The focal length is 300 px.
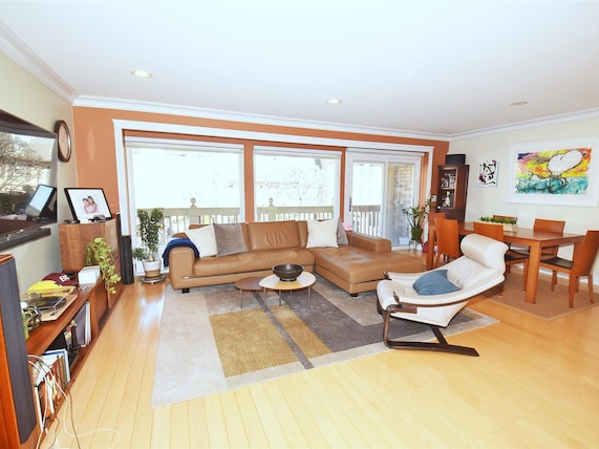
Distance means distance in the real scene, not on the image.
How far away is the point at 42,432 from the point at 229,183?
3.73 m

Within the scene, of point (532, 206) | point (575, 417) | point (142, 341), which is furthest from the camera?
point (532, 206)

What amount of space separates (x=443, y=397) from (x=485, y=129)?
5081mm

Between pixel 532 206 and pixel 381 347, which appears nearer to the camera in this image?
pixel 381 347

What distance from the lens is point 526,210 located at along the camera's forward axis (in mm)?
4897

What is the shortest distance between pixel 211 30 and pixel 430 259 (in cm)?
429

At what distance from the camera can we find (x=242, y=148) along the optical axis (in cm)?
483

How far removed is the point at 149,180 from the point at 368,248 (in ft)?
11.2

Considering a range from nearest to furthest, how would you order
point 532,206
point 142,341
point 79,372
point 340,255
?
point 79,372 → point 142,341 → point 340,255 → point 532,206

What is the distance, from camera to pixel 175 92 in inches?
141

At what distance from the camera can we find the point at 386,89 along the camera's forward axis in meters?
3.29

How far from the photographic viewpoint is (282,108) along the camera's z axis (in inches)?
163

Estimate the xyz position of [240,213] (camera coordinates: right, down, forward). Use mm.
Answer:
(-969, -185, 5019)

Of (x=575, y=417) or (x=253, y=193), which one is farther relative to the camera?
(x=253, y=193)

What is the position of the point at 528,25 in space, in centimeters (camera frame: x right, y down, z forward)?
(154, -134, 193)

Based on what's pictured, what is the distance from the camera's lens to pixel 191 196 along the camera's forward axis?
4822 mm

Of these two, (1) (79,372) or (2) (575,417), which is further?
(1) (79,372)

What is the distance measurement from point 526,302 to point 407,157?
11.8 ft

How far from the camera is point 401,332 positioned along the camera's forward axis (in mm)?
2773

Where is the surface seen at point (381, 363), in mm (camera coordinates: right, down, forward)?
(640, 1080, 2288)

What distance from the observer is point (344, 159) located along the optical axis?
18.1 ft

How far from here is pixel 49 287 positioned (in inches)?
95.1

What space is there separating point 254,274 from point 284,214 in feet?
5.86
